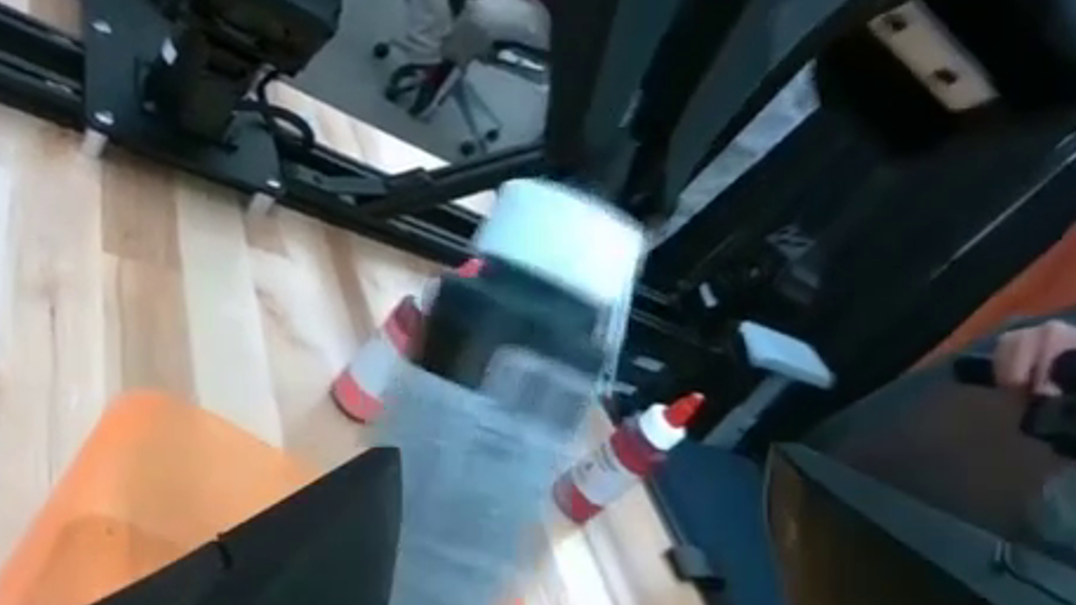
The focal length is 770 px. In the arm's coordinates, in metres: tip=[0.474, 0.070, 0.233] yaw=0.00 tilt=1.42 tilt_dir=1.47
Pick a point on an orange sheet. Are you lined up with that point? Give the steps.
Orange sheet: at (173, 476)
Spot straight below the gripper: (489, 589)
Offset right in the image ≈ -0.051 m
Offset up in the image ≈ 0.152 m
Image right, in the arm's axes = (cos(yaw), sin(yaw)) = (cos(0.00), sin(0.00)) = (1.000, 0.000)
Image up, in the arm's axes = (-sin(yaw), cos(yaw)) = (0.000, 1.000)
Move = offset right · image right + offset up · image up = -0.051 · (1.000, 0.000) + 0.152 · (0.000, 1.000) = (-0.051, 0.152) m
Goal = tip + move = (0.474, 0.070) + (-0.051, 0.152) = (0.423, 0.222) m
Distance to move = √((-0.051)² + 0.152²) = 0.160 m
Lined up (within 0.02 m)? 0.160 ≥ 0.02, so no
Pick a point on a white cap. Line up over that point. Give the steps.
White cap: at (554, 229)
Spot straight below the gripper: (489, 589)
Offset right in the image ≈ -0.019 m (measured in the arm's xy plane; from this camera angle, the point appears right of the landing spot)
Offset up in the image ≈ 0.033 m
Image right, in the arm's axes = (cos(yaw), sin(yaw)) = (cos(0.00), sin(0.00)) = (1.000, 0.000)
Image up, in the arm's axes = (-sin(yaw), cos(yaw)) = (0.000, 1.000)
Move = offset right · image right + offset up · image up = -0.019 · (1.000, 0.000) + 0.033 · (0.000, 1.000) = (-0.019, 0.033) m
Goal = tip + move = (0.474, 0.070) + (-0.019, 0.033) = (0.455, 0.103) m
Distance to move = √((-0.019)² + 0.033²) = 0.038 m
Lined up to begin with (within 0.02 m)? 0.038 ≥ 0.02, so no
